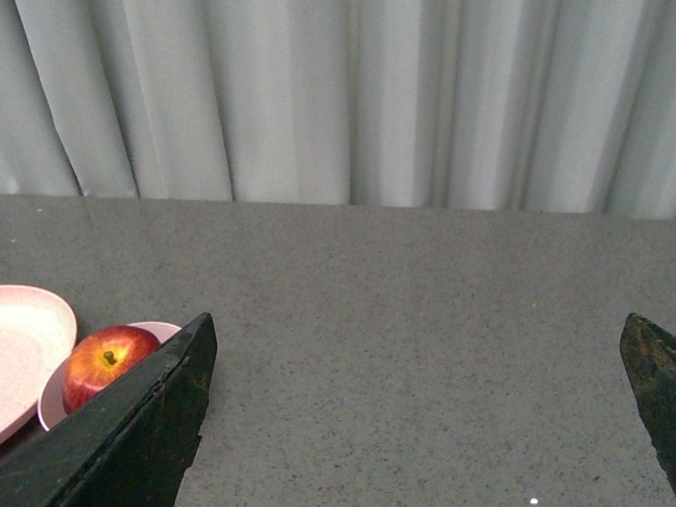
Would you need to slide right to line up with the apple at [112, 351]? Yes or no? No.
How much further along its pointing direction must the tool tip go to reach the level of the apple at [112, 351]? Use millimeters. Close to 189 mm.
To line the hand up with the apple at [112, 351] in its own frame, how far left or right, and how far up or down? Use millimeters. Go 199 mm to the left and 201 mm down.
